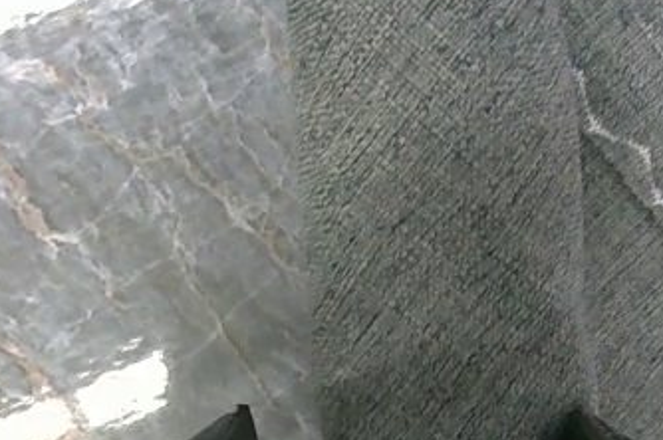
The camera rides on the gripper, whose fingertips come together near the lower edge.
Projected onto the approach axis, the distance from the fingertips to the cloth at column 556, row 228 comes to 0.019 meters.
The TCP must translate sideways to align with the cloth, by 0.026 meters to the right.
